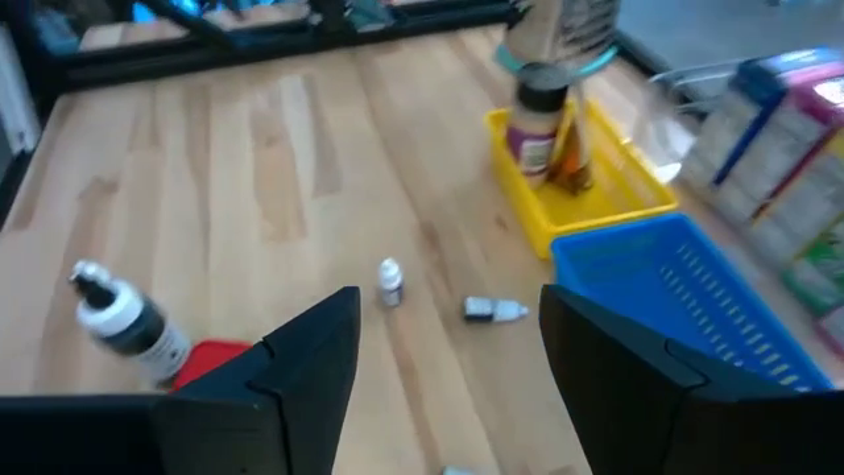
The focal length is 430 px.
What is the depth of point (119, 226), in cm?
39.5
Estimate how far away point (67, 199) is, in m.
0.418
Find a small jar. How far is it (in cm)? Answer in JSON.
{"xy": [543, 78], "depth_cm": 34.3}
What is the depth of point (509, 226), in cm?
39.1
